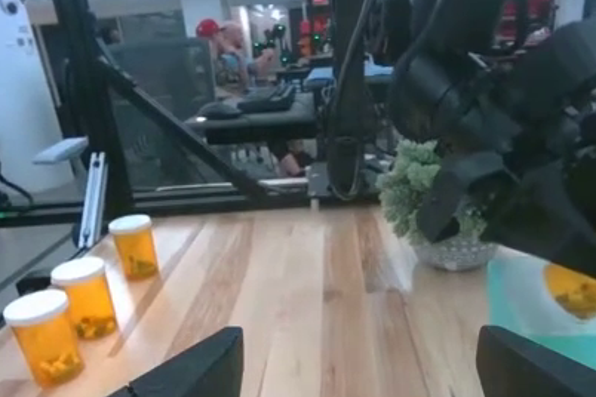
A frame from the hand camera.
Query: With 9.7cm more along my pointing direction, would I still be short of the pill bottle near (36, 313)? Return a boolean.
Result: true
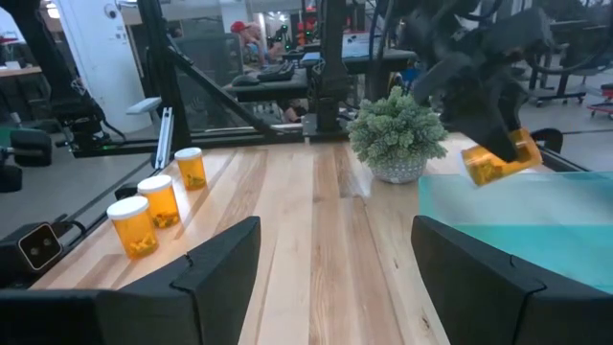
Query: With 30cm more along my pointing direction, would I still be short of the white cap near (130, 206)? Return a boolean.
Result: false
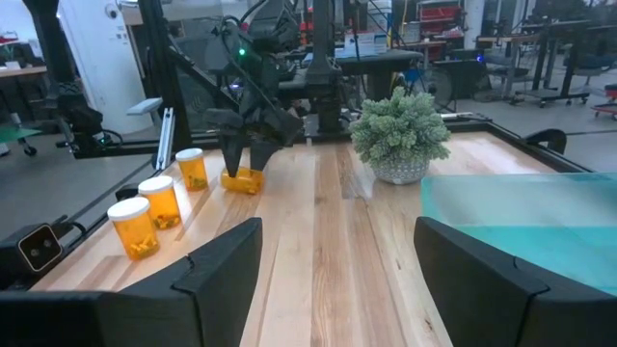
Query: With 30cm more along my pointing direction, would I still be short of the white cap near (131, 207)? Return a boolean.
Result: false
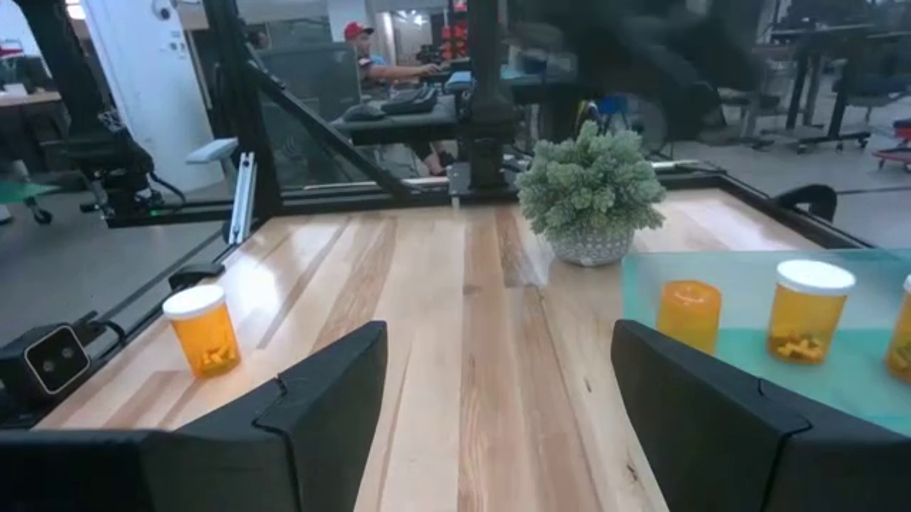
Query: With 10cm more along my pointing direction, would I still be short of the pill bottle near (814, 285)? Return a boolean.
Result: true
